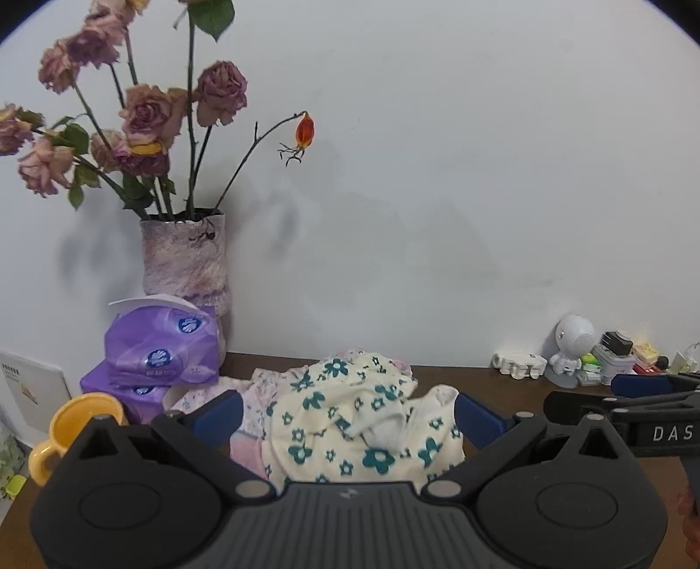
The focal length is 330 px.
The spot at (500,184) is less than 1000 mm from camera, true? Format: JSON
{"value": true}
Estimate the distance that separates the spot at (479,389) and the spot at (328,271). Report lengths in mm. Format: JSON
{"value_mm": 317}
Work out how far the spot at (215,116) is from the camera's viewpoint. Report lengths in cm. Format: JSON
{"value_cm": 27.3}
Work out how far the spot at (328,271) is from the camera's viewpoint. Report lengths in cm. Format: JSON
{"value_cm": 51.2}
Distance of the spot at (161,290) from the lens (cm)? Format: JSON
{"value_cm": 38.2}
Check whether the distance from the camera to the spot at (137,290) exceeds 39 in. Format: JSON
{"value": false}
